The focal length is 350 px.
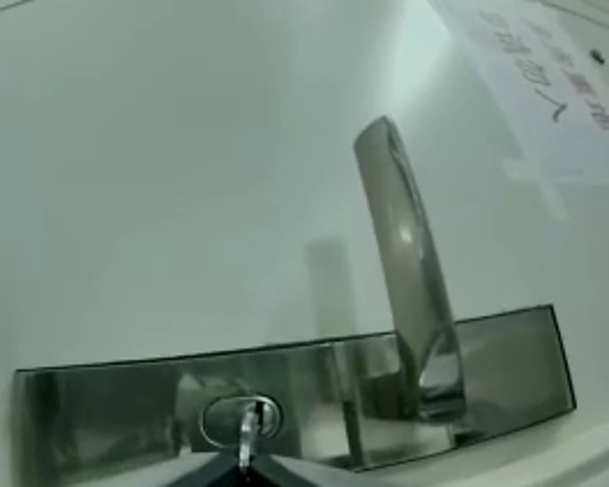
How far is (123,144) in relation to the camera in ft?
0.705

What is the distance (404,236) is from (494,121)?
20.4cm

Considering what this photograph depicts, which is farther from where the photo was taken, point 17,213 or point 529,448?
point 17,213

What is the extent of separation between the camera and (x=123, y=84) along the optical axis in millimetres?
242

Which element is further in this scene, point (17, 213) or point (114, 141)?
point (114, 141)

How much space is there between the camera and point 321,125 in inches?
9.53

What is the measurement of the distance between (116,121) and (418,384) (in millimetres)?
249

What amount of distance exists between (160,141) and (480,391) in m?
0.248

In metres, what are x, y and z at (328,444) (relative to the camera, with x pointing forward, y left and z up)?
(0.147, -0.013, -0.093)

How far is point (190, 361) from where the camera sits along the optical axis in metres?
0.156

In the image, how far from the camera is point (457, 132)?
26.0 cm

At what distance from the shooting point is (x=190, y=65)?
25.8 centimetres

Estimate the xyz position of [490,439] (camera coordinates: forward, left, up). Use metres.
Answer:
(0.161, -0.102, -0.101)

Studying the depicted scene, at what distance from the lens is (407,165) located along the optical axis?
0.153 metres

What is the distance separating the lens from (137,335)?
0.162 metres

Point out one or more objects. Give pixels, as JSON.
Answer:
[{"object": "key", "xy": [250, 425]}]

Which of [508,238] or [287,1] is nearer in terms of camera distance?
[508,238]

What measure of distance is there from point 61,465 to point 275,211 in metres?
0.180
